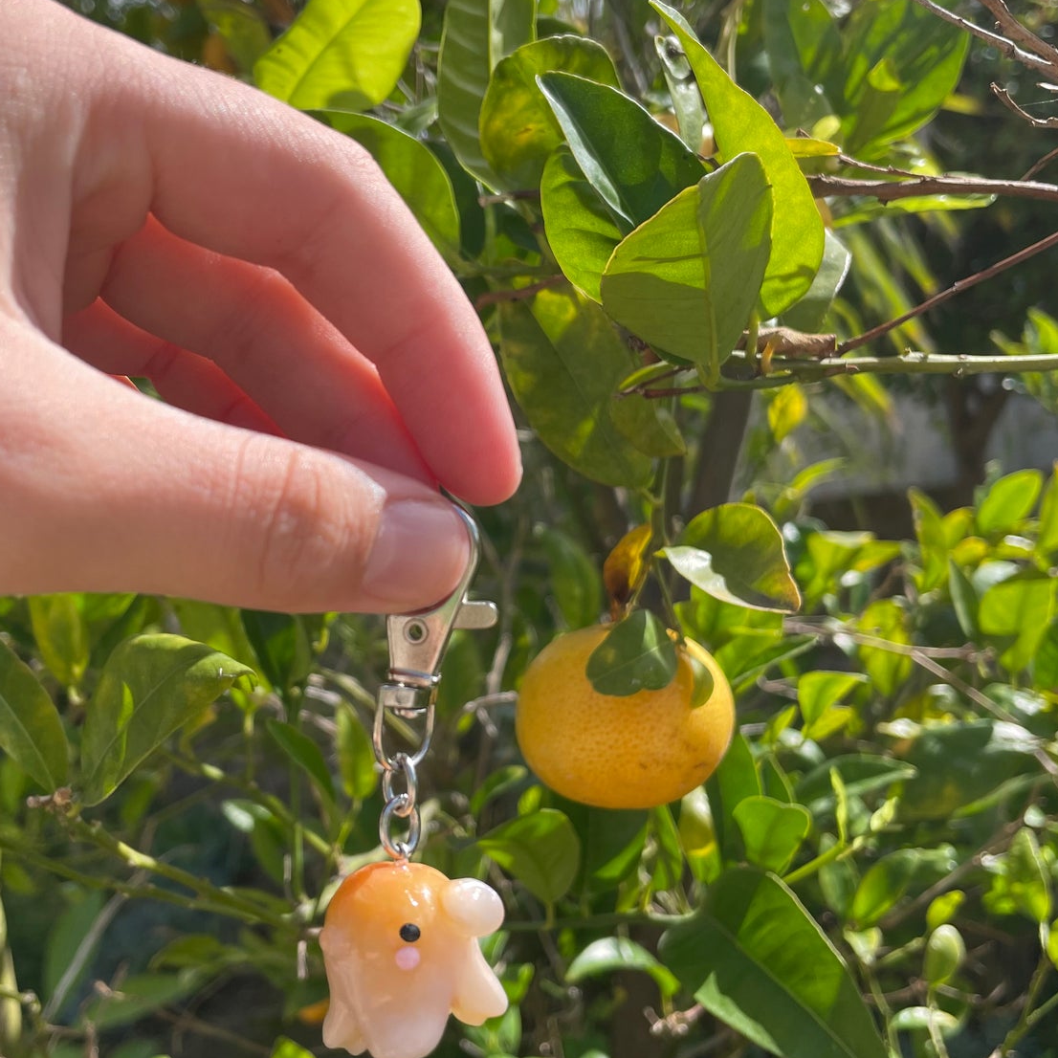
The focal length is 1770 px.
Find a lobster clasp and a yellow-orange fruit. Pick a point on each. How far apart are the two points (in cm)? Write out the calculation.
Lobster clasp: pixel (431, 637), depth ≈ 25.1 cm
Yellow-orange fruit: pixel (620, 728), depth ≈ 26.6 cm
Difference across the image ≈ 3.2 cm
Depth difference = 26.6 - 25.1 = 1.5 cm
Straight-line distance = √(difference across the image² + depth difference²) = √(3.2² + 1.5²) = 3.5 cm
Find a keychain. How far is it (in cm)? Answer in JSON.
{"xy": [402, 895], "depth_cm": 24.7}
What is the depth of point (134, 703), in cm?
26.5
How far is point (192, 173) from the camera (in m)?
0.254
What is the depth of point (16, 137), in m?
0.221
